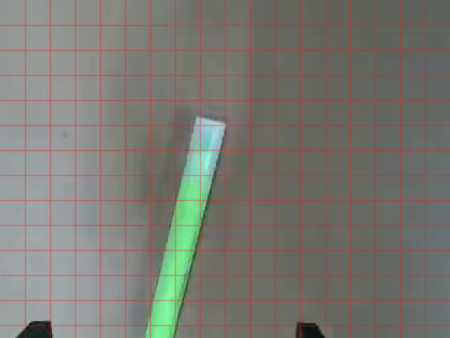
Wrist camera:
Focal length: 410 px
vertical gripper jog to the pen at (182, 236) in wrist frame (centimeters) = up by 2.1
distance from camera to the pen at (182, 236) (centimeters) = 21.6
